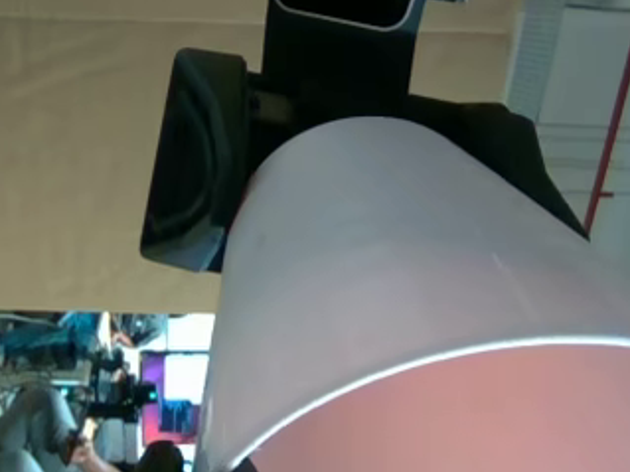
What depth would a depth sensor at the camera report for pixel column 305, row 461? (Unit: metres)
Roughly 0.131 m.
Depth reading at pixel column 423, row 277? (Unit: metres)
Roughly 0.079 m.
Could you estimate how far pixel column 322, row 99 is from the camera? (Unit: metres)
Roughly 0.207 m.
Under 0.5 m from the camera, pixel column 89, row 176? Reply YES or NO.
NO.
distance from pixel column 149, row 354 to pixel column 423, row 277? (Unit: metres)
Roughly 2.667 m.
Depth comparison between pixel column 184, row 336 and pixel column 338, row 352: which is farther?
Pixel column 184, row 336.
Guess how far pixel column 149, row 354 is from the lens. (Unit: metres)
Roughly 2.604 m.
